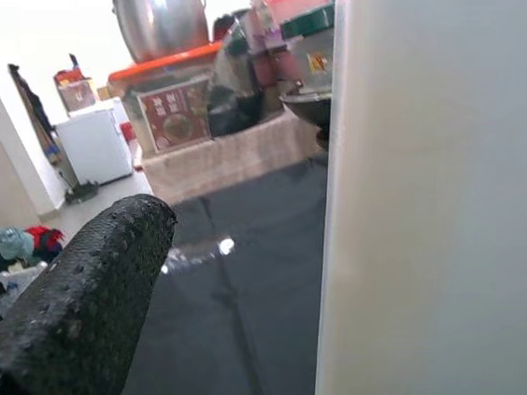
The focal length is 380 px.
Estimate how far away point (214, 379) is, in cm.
31.1
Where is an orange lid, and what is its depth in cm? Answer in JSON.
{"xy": [121, 77], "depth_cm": 112.4}
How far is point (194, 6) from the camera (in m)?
1.192
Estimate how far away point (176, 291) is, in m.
0.445
